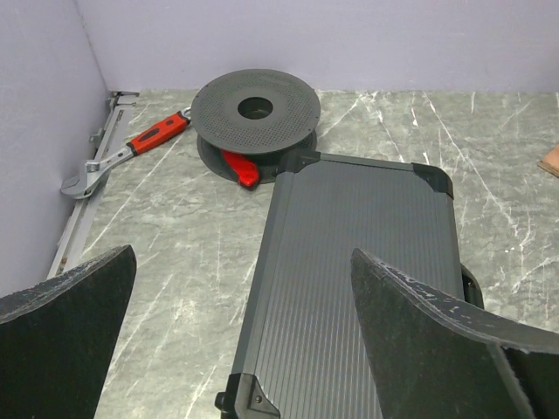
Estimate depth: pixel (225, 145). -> 20.9 inches
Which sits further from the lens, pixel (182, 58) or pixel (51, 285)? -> pixel (182, 58)
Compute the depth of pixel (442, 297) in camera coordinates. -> 3.8 inches
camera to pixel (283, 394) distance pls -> 12.4 inches
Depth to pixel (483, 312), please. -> 3.4 inches
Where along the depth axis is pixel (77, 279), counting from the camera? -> 4.0 inches
